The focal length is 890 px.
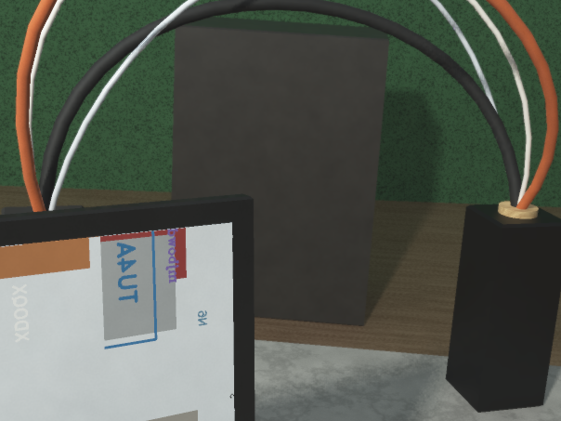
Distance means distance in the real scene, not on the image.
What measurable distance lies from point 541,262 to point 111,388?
37.9 cm

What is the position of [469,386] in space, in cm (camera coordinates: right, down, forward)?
(13.6, 12.6, 63.5)

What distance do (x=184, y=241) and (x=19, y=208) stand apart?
293 mm

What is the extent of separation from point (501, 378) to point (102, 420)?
0.383 m

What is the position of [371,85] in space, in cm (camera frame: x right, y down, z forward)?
(22.8, -31.1, 221.1)

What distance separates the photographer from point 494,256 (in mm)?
597

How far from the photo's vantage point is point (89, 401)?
307 millimetres

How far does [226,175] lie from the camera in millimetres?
2308

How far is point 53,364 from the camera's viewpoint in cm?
29.9

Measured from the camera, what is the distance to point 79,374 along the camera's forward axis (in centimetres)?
30.4

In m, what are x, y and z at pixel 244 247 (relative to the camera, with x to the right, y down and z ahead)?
(-0.013, 0.014, 0.328)

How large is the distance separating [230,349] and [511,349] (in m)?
0.341

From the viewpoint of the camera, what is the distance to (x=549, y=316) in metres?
0.619

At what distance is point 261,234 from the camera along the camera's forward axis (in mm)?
2344

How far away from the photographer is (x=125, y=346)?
0.311m

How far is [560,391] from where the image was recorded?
0.666 meters
